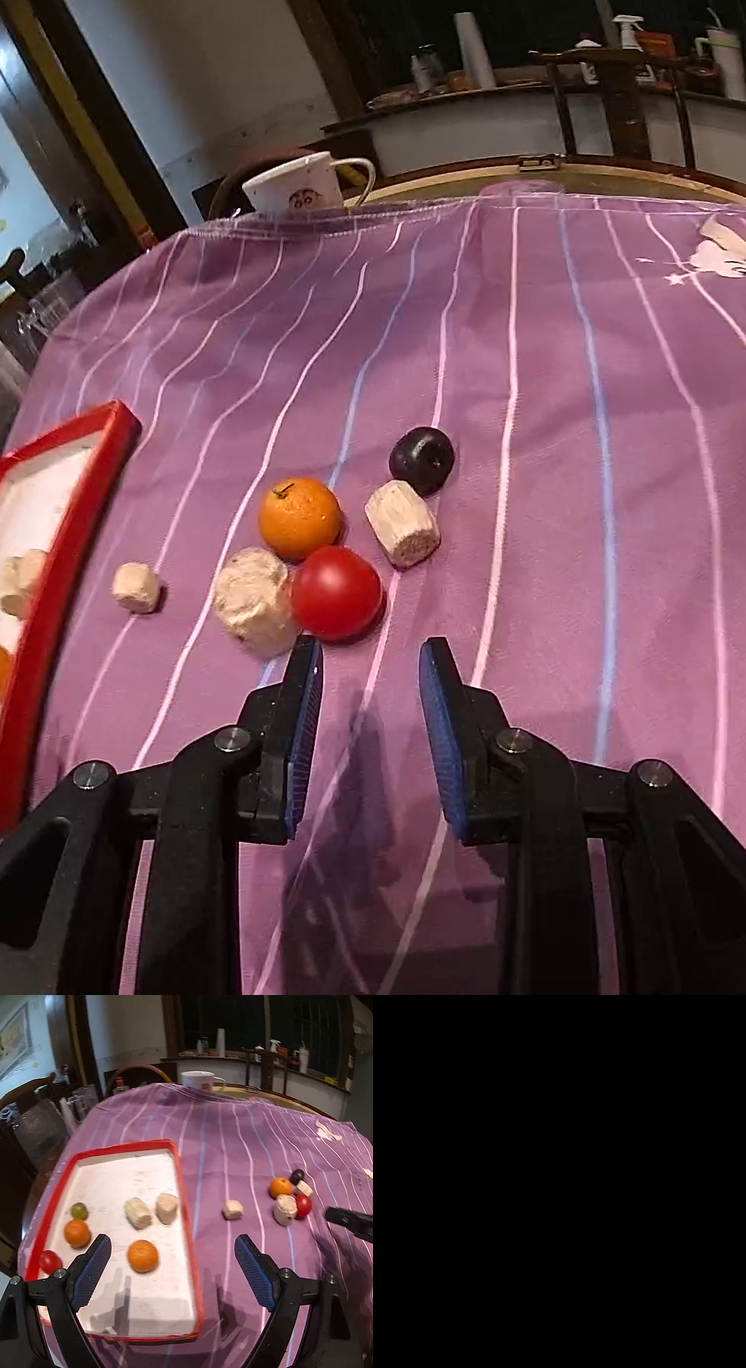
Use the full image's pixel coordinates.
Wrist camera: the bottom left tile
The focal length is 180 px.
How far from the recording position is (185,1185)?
0.27m

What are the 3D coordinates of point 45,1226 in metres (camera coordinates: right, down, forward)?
(-0.200, 0.063, 0.186)

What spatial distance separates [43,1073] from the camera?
2.761 ft

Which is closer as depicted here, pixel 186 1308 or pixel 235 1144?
pixel 186 1308

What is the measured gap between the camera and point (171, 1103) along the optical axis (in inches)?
18.67

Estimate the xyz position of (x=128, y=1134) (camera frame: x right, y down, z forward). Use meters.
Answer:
(-0.123, -0.102, 0.355)

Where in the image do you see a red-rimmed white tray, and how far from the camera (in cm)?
[182,1196], 21.7 cm

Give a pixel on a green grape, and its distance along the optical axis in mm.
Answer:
(79,1210), 210 mm

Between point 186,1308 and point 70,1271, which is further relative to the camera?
point 186,1308

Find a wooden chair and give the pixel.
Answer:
[17,1094]

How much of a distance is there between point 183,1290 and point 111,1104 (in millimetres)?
444

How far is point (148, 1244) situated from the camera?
17.0 centimetres

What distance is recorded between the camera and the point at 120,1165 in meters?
0.31

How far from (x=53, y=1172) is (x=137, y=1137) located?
206 mm

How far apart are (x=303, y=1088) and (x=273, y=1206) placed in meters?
1.64

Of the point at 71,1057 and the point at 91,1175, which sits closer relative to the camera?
the point at 91,1175

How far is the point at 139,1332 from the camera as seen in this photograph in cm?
12.1

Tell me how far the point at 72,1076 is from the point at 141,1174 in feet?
4.84

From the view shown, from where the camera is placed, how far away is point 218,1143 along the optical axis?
13.51 inches

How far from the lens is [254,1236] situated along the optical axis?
20.0 centimetres

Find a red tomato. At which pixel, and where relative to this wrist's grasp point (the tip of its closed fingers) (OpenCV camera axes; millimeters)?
[49,1261], offset (-150, 54, 17)
